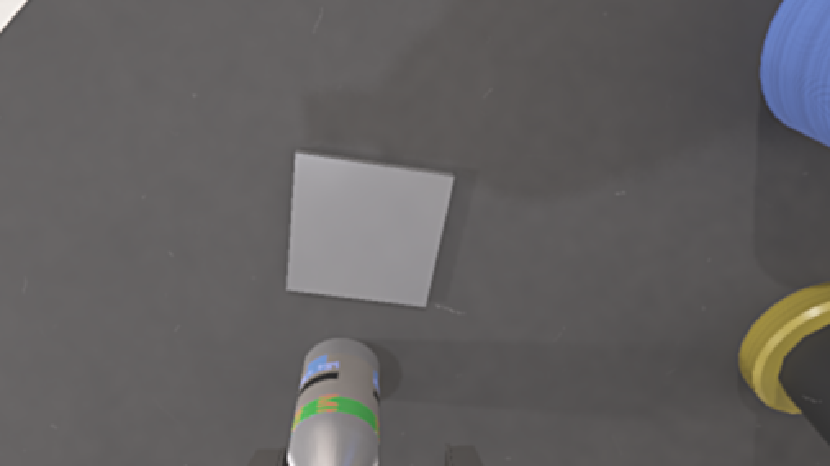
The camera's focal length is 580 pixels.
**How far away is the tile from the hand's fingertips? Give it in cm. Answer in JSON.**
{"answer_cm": 17.8}

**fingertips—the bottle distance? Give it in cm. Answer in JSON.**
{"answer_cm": 14.4}

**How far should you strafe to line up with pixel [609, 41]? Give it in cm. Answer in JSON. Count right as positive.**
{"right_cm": 10.5}

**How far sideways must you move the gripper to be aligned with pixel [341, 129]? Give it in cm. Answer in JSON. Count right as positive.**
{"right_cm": -1.9}

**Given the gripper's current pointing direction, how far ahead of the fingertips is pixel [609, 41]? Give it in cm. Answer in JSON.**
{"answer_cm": 18.4}

